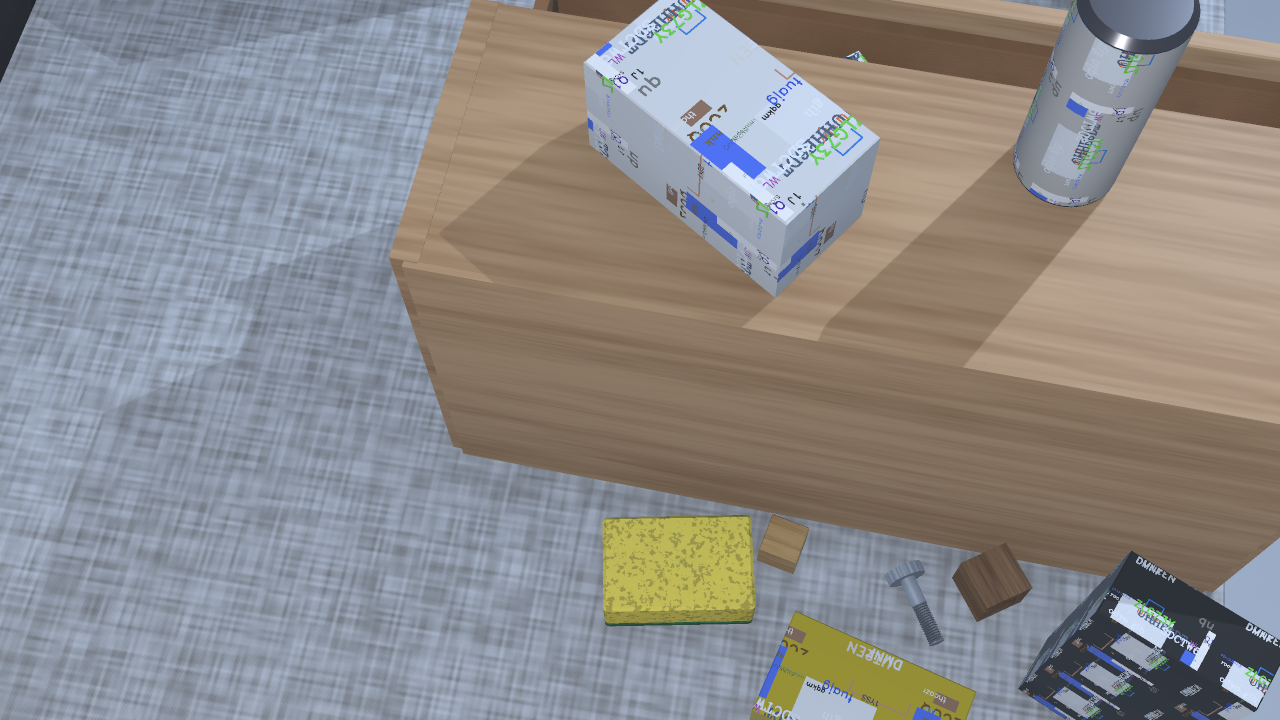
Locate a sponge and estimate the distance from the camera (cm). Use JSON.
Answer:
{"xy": [678, 570], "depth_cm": 88.5}

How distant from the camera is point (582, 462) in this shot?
92.7 cm

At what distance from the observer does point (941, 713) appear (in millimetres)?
833

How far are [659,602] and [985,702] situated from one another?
209 mm

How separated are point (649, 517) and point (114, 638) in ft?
1.125

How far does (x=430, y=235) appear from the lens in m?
0.735

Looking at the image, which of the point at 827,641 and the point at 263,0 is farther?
the point at 263,0

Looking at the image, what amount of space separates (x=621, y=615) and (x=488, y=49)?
0.346 m

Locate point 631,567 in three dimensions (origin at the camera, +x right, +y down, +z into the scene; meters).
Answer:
(-0.005, 0.127, 0.886)

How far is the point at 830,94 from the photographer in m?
0.769

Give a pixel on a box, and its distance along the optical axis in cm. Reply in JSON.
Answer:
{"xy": [728, 139], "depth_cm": 67.3}

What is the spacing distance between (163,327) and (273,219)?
109 millimetres

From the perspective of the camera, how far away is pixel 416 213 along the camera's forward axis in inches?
29.15

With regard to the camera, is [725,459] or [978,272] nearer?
[978,272]

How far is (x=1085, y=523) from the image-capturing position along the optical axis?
0.846 metres

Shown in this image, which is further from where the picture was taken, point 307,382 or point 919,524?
point 307,382

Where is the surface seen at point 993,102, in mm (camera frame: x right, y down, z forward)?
(186, -136, 766)

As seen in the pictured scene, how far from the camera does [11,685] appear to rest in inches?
35.30

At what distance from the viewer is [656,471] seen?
0.914 metres
